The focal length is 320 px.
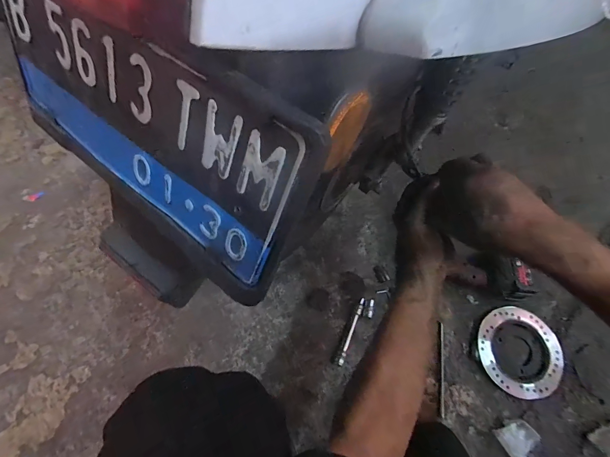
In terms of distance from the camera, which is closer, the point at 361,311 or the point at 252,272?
the point at 252,272

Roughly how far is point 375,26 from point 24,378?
823 millimetres

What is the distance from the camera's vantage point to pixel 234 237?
206 mm

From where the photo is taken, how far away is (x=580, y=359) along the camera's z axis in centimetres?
63.2

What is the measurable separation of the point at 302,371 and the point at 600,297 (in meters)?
0.486

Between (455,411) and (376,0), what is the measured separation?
2.201 feet

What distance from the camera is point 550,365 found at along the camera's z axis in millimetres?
622

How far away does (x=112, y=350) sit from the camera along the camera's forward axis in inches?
25.22

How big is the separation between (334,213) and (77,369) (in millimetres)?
611

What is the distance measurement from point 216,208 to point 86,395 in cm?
62.3

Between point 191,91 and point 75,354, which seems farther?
point 75,354

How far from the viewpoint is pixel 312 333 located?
0.655 meters

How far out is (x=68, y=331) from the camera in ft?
2.122

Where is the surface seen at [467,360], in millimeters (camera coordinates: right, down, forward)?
(325, 263, 638)

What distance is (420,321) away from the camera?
0.377 metres

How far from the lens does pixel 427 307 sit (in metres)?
0.382

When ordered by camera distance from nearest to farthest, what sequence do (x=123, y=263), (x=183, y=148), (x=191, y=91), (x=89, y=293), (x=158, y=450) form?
(x=191, y=91) → (x=183, y=148) → (x=158, y=450) → (x=123, y=263) → (x=89, y=293)

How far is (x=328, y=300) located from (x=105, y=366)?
46.1cm

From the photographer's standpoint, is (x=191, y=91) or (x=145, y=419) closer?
(x=191, y=91)

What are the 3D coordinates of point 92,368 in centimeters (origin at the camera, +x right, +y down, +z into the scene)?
(-41.4, 27.4, 62.4)

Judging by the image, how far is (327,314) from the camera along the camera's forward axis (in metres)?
0.675

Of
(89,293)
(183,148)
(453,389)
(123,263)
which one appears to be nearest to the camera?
(183,148)

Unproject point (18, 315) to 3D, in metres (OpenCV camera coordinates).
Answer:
(-0.588, 0.179, 0.656)
